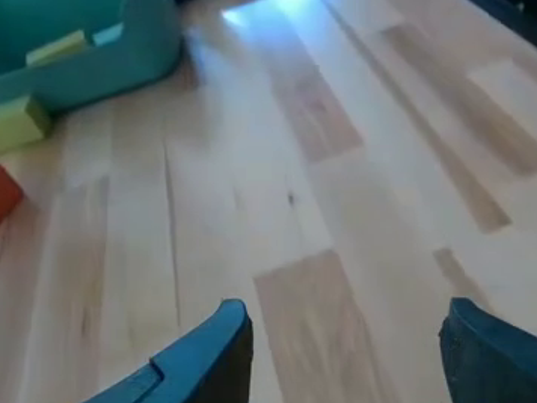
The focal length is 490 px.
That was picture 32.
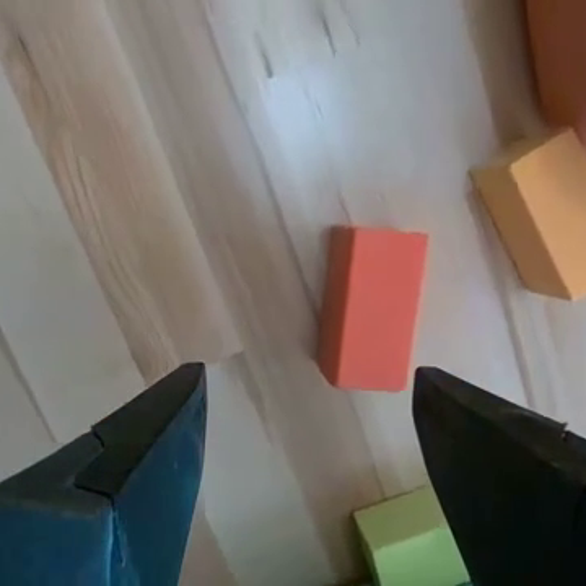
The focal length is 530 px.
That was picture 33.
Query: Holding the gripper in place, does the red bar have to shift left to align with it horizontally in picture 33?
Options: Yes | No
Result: Yes
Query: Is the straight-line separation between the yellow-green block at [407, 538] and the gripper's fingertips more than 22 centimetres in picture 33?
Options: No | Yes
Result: No
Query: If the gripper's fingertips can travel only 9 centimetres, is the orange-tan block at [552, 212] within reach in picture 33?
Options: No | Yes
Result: No
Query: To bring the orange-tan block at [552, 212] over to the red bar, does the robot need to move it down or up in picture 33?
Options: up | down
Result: down
